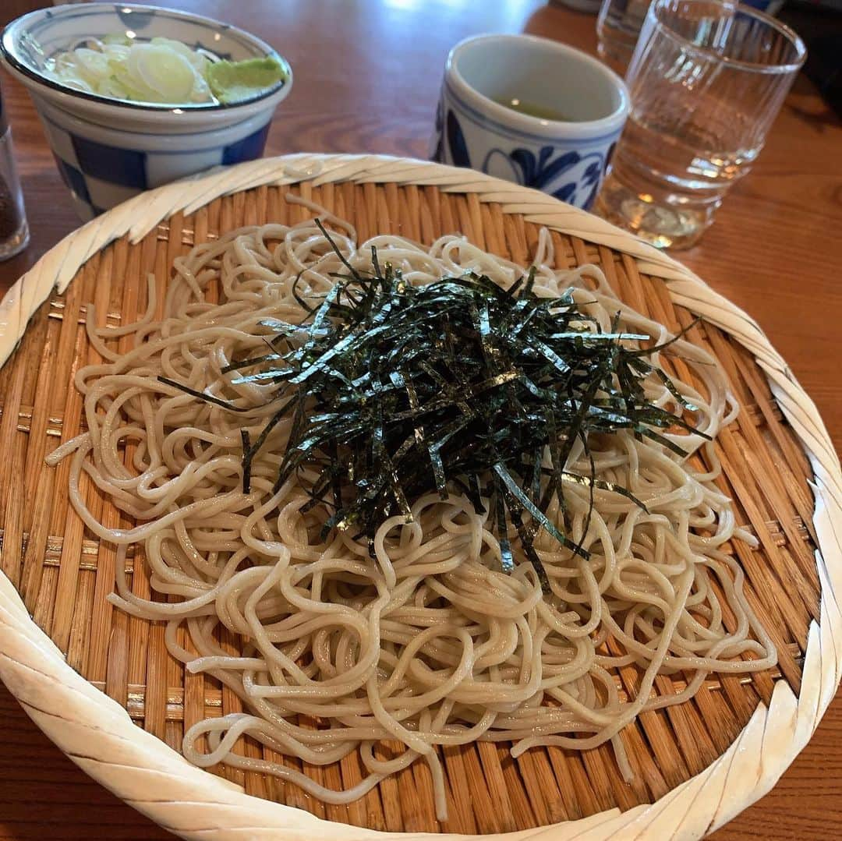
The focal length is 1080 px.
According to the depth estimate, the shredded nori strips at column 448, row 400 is 307 millimetres from the camera.
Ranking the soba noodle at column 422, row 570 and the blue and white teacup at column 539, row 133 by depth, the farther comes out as the blue and white teacup.
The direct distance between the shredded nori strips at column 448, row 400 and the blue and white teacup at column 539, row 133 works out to 146 millimetres.
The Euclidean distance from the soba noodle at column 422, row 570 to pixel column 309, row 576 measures 32 millimetres.
